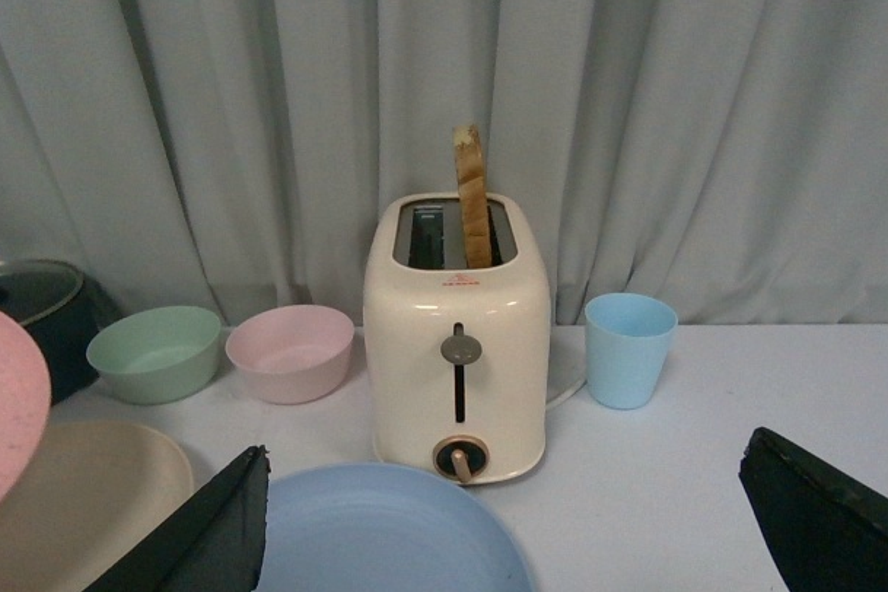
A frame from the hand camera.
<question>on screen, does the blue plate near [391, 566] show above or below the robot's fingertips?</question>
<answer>The blue plate near [391, 566] appears below the robot's fingertips in the picture.</answer>
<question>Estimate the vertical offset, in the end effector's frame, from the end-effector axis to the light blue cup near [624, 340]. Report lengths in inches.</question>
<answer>Move 7.0 in down.</answer>
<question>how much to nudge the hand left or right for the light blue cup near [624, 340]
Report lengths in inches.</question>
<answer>Roughly 5.6 in to the right.</answer>
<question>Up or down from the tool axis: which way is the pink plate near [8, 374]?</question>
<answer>Go down.</answer>
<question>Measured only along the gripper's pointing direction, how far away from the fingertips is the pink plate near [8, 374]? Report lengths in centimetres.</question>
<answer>Around 21.1 cm to go.</answer>
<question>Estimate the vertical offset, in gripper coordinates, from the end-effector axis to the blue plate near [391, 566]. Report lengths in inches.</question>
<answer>You'd move 10.0 in down.</answer>
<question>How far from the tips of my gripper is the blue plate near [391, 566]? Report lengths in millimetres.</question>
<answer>Roughly 306 mm.</answer>
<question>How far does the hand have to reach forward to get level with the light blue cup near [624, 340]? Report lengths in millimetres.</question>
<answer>319 mm in the pointing direction.</answer>
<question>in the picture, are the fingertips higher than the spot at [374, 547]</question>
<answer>Yes.</answer>
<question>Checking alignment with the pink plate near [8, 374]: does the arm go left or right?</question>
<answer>From what I can see, left.</answer>
